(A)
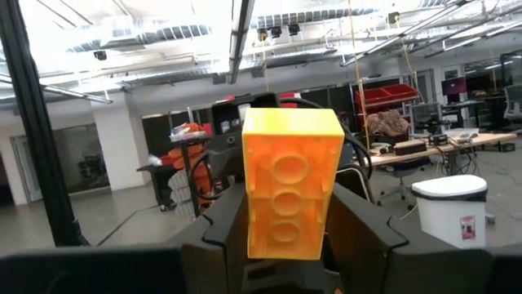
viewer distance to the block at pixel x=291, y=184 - 9.1 cm
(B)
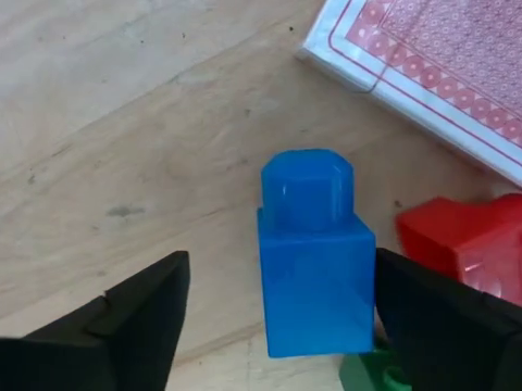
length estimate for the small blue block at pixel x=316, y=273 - 6.2 cm
